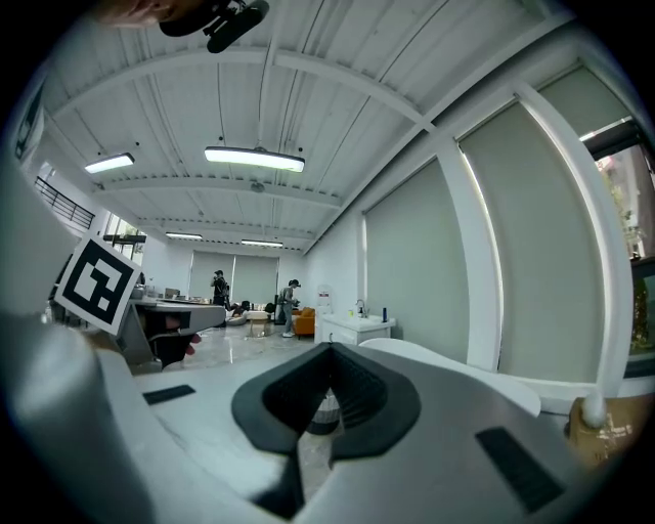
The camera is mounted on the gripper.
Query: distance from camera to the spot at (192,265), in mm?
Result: The spot at (192,265) sits about 4458 millimeters away.
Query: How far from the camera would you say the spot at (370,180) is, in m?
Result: Looks like 2.039 meters.
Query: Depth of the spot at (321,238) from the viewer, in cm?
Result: Approximately 430.9 centimeters.
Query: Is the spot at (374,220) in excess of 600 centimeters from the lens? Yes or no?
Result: No.
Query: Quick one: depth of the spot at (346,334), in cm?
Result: It's about 161.5 centimeters away.
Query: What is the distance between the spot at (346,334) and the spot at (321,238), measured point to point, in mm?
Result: Just about 3129 millimeters.
